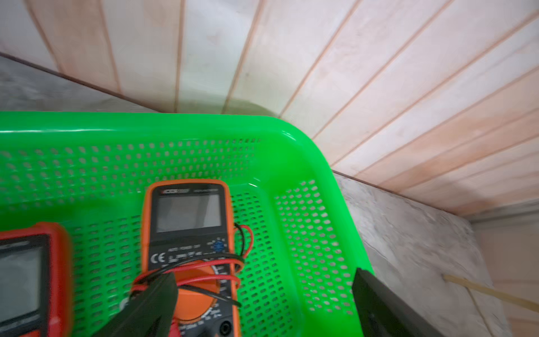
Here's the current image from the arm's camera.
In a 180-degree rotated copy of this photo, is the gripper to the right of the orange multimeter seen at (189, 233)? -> No.
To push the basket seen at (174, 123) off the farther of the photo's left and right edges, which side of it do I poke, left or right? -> Left.
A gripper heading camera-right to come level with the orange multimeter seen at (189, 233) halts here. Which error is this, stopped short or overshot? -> Overshot.
